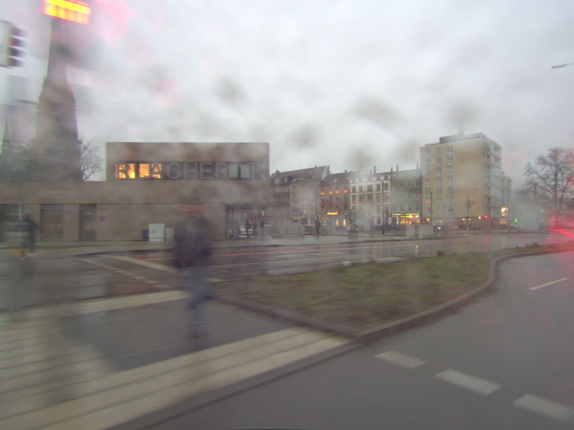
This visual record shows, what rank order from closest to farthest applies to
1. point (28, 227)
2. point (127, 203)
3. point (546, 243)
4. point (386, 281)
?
point (386, 281) → point (28, 227) → point (546, 243) → point (127, 203)

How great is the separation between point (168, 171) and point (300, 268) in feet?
67.2

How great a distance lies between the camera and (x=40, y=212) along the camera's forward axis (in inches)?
1056

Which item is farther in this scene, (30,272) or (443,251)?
(443,251)

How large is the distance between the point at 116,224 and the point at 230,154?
34.0 feet

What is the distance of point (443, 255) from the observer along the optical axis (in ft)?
47.4

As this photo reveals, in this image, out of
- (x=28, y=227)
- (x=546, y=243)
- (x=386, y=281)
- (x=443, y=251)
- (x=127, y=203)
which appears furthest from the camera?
(x=127, y=203)

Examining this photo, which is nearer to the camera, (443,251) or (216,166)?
(443,251)

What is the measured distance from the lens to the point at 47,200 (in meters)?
26.7

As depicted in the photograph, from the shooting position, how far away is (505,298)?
6992 millimetres

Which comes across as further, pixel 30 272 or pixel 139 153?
pixel 139 153

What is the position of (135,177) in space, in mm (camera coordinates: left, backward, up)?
(11937, -27379, 2848)

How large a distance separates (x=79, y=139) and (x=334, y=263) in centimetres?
805

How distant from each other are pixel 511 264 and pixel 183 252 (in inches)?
473

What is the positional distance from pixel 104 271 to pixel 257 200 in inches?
511

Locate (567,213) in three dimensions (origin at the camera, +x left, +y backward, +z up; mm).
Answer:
(-19241, -25124, 101)

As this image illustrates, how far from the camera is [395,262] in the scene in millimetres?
12497

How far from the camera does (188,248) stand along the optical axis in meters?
4.52

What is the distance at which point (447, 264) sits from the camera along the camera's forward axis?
37.5 feet

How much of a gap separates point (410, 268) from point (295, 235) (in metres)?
26.8

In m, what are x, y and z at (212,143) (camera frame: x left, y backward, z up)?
(5.93, -27.89, 5.50)

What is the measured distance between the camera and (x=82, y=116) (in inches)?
113

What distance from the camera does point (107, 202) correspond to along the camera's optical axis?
27093mm
